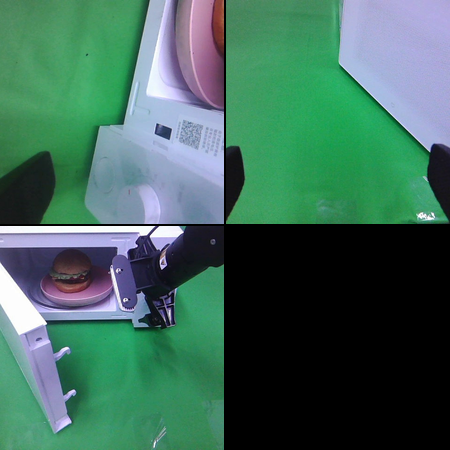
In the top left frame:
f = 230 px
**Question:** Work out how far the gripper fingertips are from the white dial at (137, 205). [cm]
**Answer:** 7.8cm

